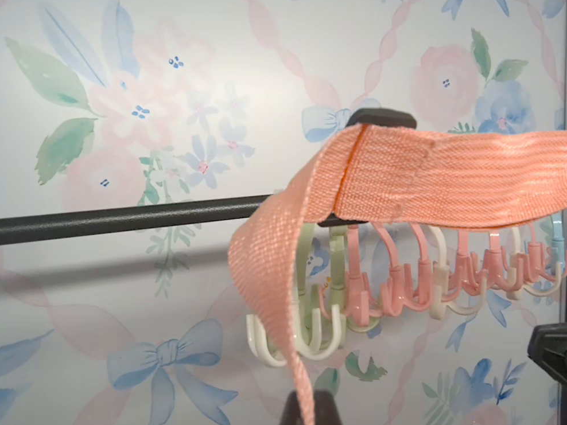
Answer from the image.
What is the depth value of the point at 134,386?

Estimated at 511 millimeters.

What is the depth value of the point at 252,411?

Estimated at 577 millimeters.

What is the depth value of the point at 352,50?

Estimated at 575 millimeters.

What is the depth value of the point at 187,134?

Estimated at 503 millimeters.

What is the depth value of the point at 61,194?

Estimated at 459 millimeters.

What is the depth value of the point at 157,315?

Estimated at 513 millimeters.

